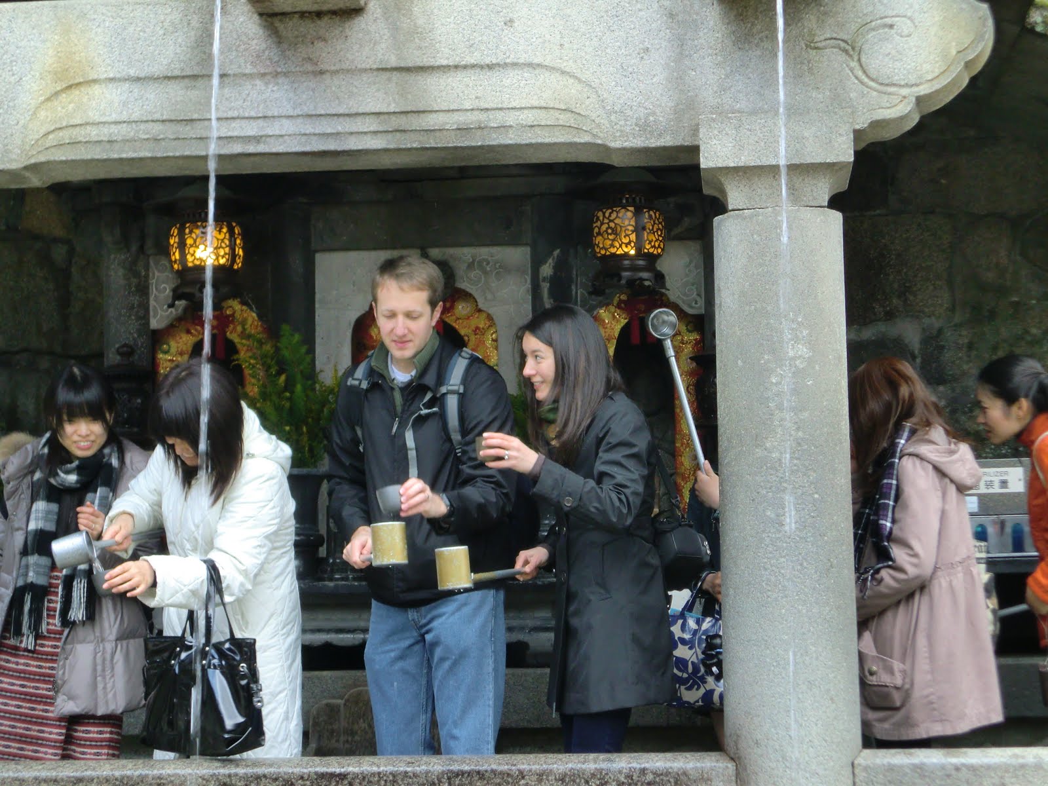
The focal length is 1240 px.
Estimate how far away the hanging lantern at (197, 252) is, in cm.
619.9
